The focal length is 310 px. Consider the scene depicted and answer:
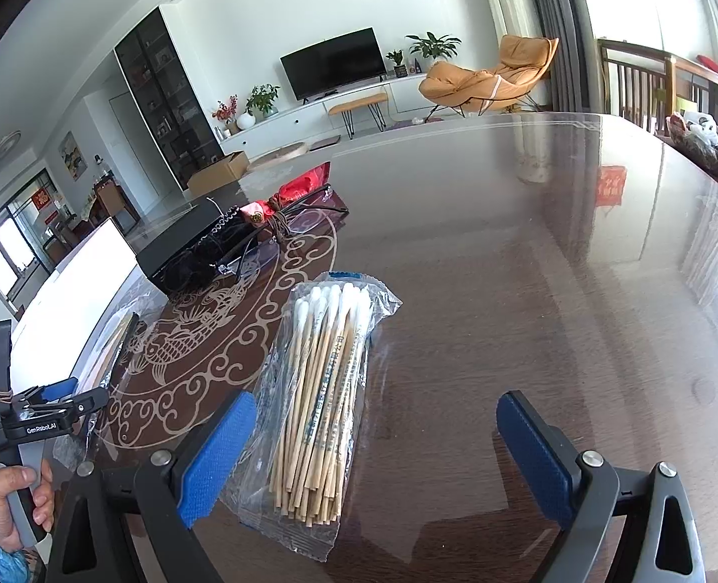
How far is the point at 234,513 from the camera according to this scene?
0.371 feet

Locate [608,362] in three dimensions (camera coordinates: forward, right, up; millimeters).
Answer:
(109, 119, -32)

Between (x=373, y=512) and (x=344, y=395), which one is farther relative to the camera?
(x=344, y=395)

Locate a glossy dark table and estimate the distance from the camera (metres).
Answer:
(519,263), 0.173 metres

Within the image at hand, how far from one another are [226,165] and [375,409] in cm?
292.4

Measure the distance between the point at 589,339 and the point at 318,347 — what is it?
138 millimetres

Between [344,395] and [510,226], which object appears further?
[510,226]

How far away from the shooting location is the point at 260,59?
2.192 m

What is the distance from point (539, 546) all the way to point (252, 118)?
10.664 ft

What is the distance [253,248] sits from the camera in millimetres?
291

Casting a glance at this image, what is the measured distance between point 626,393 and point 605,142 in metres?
0.354

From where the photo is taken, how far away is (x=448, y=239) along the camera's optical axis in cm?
21.0

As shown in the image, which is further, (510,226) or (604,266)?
(510,226)

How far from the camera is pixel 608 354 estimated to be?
112 millimetres

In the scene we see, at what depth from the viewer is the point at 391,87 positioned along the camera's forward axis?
212.9cm

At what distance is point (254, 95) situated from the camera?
240.7 cm

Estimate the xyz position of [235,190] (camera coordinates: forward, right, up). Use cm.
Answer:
(49.0, -21.8, 17.9)

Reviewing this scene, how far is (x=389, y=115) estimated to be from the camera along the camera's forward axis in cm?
228.7
